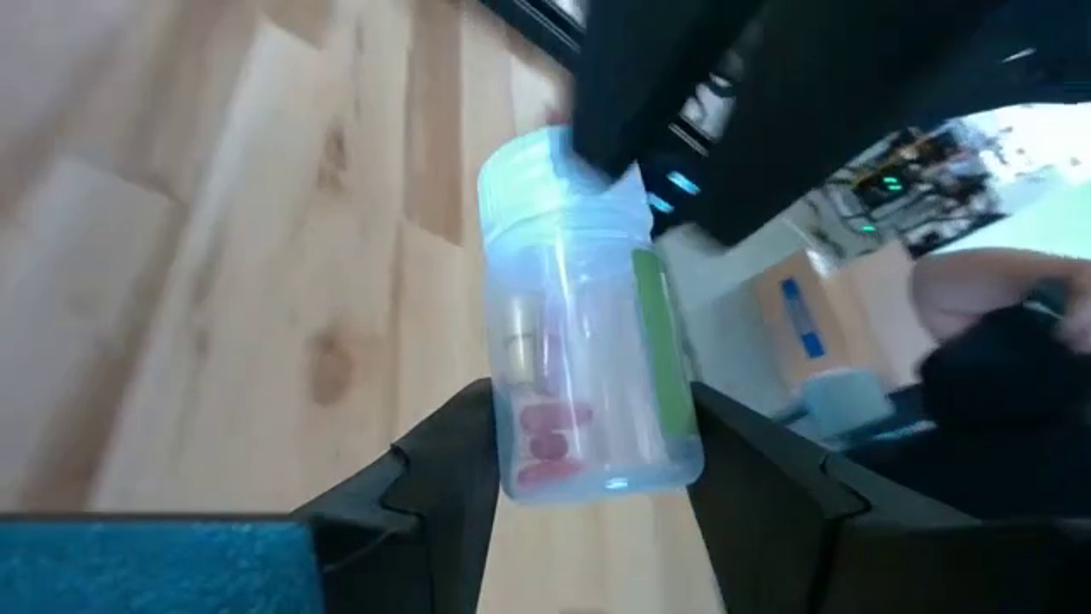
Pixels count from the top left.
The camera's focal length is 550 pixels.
1. Determine the physical width of the bottle. (in cm)
3 centimeters
2. From the image, estimate how long the bottle really is. (in cm)
7 centimeters
3. Let me know the depth of the bottle. (in cm)
9 centimeters
